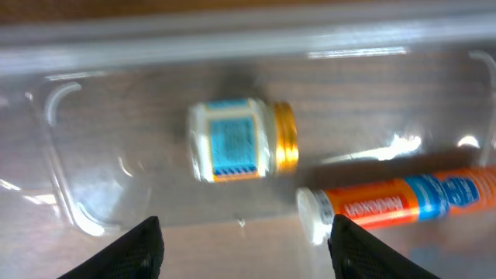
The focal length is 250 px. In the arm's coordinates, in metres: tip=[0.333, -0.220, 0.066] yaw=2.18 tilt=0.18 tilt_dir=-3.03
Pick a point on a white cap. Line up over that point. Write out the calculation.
White cap: at (318, 229)
Going straight down, the gripper lands at: (241, 181)
Offset right in the image: about 0.048 m
Offset up in the image: about -0.038 m
Image right, in the arm's axes = (cos(yaw), sin(yaw)) = (cos(2.18), sin(2.18)) = (-0.572, 0.820)
Image up, in the arm's axes = (-sin(yaw), cos(yaw)) = (-0.820, -0.572)
Move = offset right * image right + offset up * image up = 0.048 * (-0.572, 0.820) + (-0.038) * (-0.820, -0.572) = (0.004, 0.061) m
New position = tip + move = (0.333, -0.220) + (0.004, 0.061) = (0.337, -0.159) m
Length of the move = sqrt(0.004^2 + 0.061^2) = 0.061 m
Lined up to begin with (within 0.02 m)? 0.061 >= 0.02, so no
